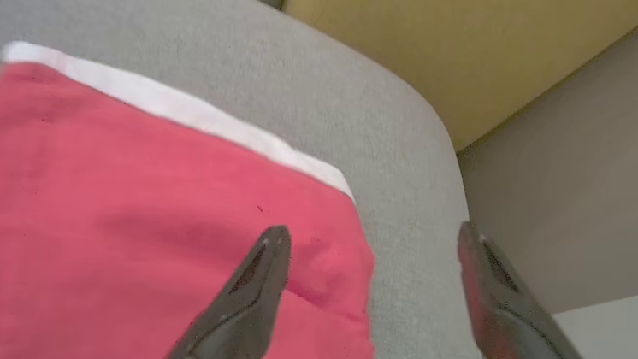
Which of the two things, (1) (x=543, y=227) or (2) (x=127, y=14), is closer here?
(2) (x=127, y=14)

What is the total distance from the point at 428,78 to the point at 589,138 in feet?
0.620

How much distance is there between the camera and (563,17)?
0.365m

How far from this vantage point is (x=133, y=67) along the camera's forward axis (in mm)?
232

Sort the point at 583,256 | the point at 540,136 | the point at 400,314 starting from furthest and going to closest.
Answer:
the point at 540,136
the point at 583,256
the point at 400,314

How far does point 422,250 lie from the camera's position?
0.272 metres

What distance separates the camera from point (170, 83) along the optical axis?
0.238 meters

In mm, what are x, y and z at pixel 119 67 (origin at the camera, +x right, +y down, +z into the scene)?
(-100, -56, 227)

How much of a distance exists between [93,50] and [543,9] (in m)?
0.351

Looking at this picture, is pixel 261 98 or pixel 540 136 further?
pixel 540 136

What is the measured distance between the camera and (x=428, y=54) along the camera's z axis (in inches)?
16.50

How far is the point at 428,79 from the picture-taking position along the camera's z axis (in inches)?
17.57

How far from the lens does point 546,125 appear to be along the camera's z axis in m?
0.479

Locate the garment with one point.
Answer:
(100, 245)

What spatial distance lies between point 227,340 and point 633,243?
0.446 metres

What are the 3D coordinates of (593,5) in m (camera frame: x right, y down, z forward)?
(0.241, -0.155, 0.352)

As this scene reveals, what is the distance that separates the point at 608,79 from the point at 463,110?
0.506ft

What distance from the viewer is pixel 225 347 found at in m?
0.073
